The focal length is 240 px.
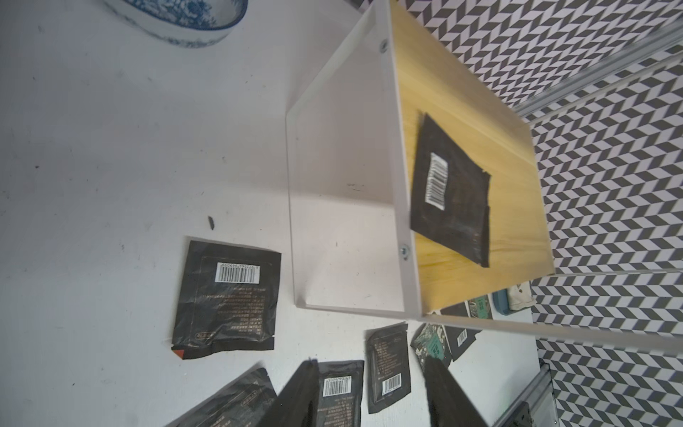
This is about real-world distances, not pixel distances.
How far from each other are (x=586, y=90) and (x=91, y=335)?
96.2cm

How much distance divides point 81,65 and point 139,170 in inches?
3.25

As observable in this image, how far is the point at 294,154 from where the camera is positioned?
29.5cm

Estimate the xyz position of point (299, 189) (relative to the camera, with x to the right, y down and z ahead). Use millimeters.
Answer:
(-71, -42, 294)

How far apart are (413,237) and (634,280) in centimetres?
81.5

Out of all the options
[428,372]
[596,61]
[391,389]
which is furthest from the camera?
[596,61]

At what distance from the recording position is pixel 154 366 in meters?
0.194

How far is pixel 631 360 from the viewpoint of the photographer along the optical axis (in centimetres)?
59.2

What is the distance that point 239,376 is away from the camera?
0.761ft

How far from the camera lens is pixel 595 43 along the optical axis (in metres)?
0.504

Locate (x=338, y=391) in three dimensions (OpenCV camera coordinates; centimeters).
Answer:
(-2.4, 18.1, 28.0)

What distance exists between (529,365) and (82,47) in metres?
1.025

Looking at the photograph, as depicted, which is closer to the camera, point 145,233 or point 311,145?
point 145,233

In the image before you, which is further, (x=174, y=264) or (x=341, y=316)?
(x=341, y=316)

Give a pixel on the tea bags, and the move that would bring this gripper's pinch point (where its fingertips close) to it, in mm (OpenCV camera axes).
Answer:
(227, 295), offset (-123, 11, 129)

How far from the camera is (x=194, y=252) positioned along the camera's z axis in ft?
0.701

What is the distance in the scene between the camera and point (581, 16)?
0.460 m

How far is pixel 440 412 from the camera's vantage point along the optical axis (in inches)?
2.78
